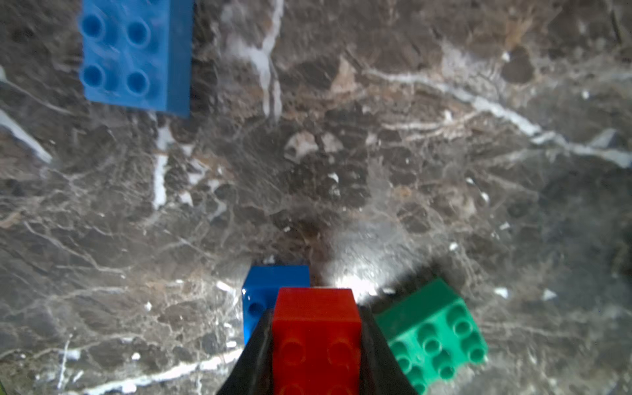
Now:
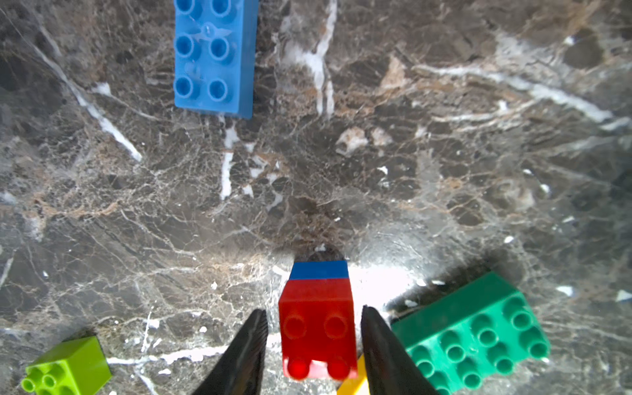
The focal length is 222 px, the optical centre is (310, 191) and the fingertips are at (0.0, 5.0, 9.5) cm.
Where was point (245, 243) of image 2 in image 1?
[183, 257]
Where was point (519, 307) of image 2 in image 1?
[461, 314]
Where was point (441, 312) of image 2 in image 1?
[391, 321]
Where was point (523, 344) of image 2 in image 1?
[464, 350]
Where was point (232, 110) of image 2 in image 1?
[159, 107]
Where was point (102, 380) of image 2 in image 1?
out of view
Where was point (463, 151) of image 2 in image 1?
[411, 159]
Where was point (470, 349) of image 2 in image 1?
[417, 358]
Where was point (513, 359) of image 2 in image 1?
[455, 365]
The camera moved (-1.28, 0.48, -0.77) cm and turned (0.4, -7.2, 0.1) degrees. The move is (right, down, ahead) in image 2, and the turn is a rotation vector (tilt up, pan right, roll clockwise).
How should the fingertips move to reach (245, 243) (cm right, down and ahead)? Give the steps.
Same point in image 1: (183, 257)
Lens distortion: small
Corrected for the turn = (183, 257) rotated by (-0.4, 7.2, -0.1) degrees = (218, 255)
Parallax in x = 218 - 245 = -27 px
Pixels from centre = 218 - 310 = -92 px
Depth = (focal length × move right - pixels from centre × move ahead) / parallax = (222 × (-1.28) - (-92) × (-0.77)) / (-27) = (-284.16 - 70.84) / (-27) = -355 / (-27) = 13.1 cm
Right of the camera ≈ -3.9 cm
Down from the camera ≈ 2.9 cm
From the fingertips = (right, down, depth) - fingertips = (-3.9, 2.9, 13.1) - (0.0, 5.0, 9.5) = (-3.9, -2.1, 3.6) cm
Between the fingers? no
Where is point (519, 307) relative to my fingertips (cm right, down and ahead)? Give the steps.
Same point in image 1: (461, 314)
Lens distortion: small
Corrected for the turn = (461, 314) rotated by (-0.4, 7.2, -0.1) degrees = (507, 329)
Parallax in y = 329 - 307 = 22 px
Pixels from centre = 329 - 191 = 138 px
Depth = (focal length × move down - pixels from centre × move ahead) / parallax = (222 × 0.48 - 138 × (-0.77)) / 22 = (106.56 - (-106.26)) / 22 = 212.82 / 22 = 9.7 cm
Right of the camera ≈ 9.2 cm
Down from the camera ≈ 4.7 cm
From the fingertips = (right, down, depth) - fingertips = (9.2, 4.7, 9.7) - (0.0, 5.0, 9.5) = (9.2, -0.3, 0.2) cm
Between the fingers? no
